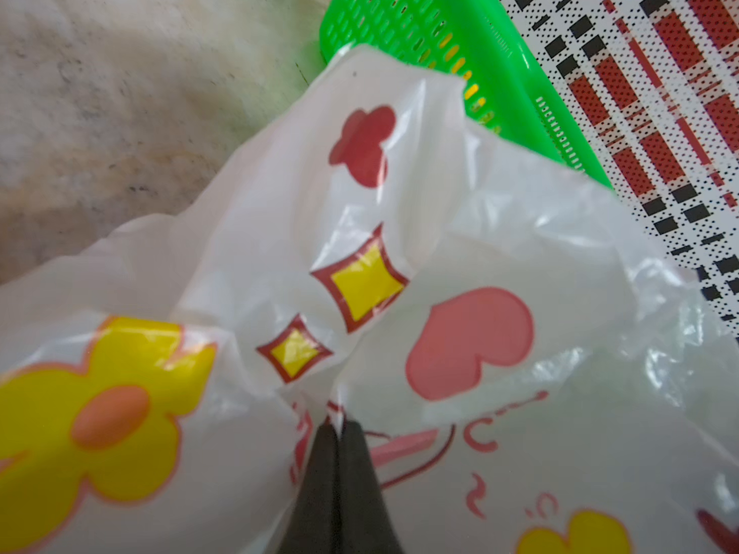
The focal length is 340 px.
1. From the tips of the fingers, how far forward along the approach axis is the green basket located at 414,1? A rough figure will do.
14 centimetres.
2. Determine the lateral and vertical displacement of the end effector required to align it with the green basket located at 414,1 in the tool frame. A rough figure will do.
Right by 4 centimetres, up by 11 centimetres.
